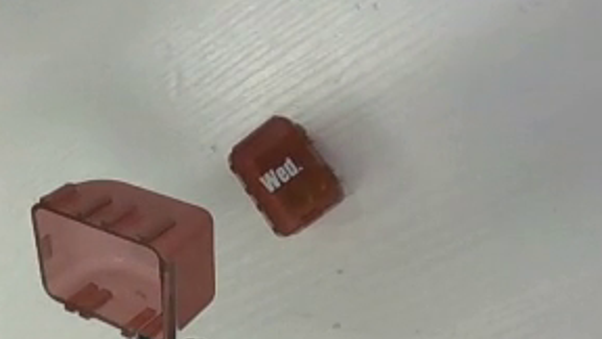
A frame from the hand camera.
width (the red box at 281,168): 2.9 cm
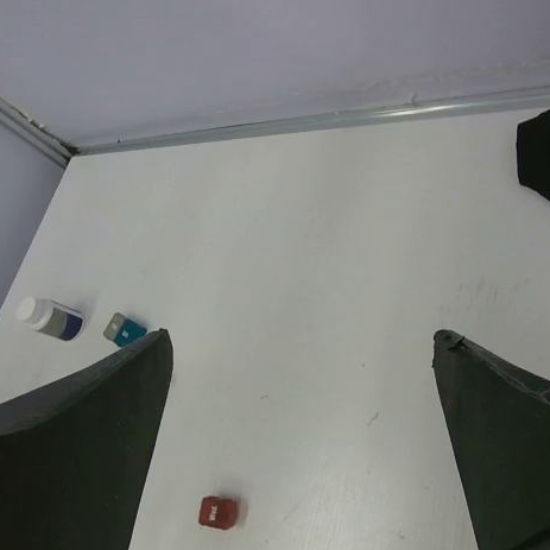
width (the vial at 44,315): 4.9 cm
